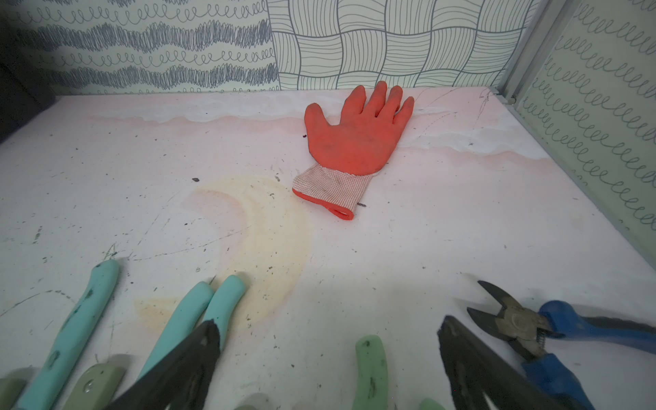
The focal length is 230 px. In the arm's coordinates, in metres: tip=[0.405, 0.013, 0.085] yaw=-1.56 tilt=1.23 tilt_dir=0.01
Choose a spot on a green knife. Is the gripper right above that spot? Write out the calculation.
Green knife: pixel (371, 369)
Going straight down, the gripper lands at: (326, 368)
Gap right in the picture ≈ 0.026 m
Gap up in the picture ≈ -0.002 m
Picture right, in the arm's axes = (cos(yaw), sin(yaw)) = (cos(-1.56), sin(-1.56)) = (0.011, -1.000)
Picture up, in the arm's axes = (-sin(yaw), cos(yaw)) = (1.000, 0.011)
Move = gap right * picture right + gap up * picture up = 0.026 * (0.011, -1.000) + (-0.002) * (1.000, 0.011) = (-0.002, -0.026) m
New position = tip + move = (0.405, 0.013) + (-0.002, -0.026) = (0.403, -0.013) m
Distance to move = sqrt((-0.002)^2 + (-0.026)^2) = 0.026 m
Lined up (within 0.02 m)? 0.026 >= 0.02, so no
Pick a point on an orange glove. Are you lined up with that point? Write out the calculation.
Orange glove: pixel (358, 135)
Going straight down, the gripper lands at: (326, 368)
Gap right in the picture ≈ 0.037 m
Gap up in the picture ≈ 0.206 m
Picture right, in the arm's axes = (cos(yaw), sin(yaw)) = (cos(-1.56), sin(-1.56)) = (0.011, -1.000)
Picture up, in the arm's axes = (-sin(yaw), cos(yaw)) = (1.000, 0.011)
Move = gap right * picture right + gap up * picture up = 0.037 * (0.011, -1.000) + 0.206 * (1.000, 0.011) = (0.206, -0.035) m
New position = tip + move = (0.405, 0.013) + (0.206, -0.035) = (0.611, -0.022) m
Distance to move = sqrt(0.206^2 + (-0.035)^2) = 0.209 m
Lined up (within 0.02 m)? 0.209 >= 0.02, so no
